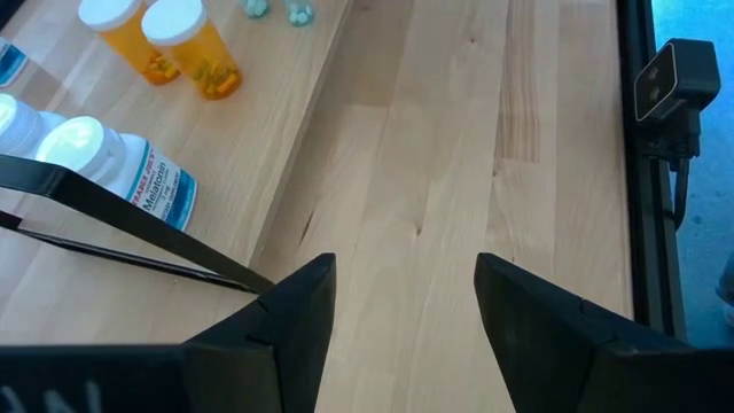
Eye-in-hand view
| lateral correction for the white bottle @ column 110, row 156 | left |
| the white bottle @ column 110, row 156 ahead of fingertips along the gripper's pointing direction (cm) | 10 |
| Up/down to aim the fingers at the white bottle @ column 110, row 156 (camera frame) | up |
